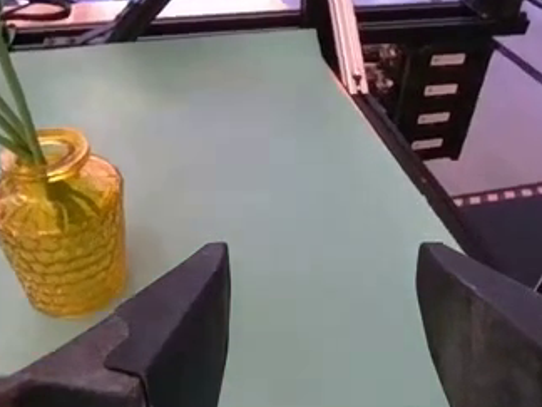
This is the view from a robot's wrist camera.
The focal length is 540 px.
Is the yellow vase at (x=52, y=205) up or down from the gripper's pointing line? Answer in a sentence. For pointing at the yellow vase at (x=52, y=205), the required vertical shift in gripper coordinates is down.
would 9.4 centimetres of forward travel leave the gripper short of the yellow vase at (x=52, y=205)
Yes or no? yes
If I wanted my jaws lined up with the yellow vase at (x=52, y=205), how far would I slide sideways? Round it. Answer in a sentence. The lateral shift required before the jaws line up with the yellow vase at (x=52, y=205) is 12 centimetres to the left.
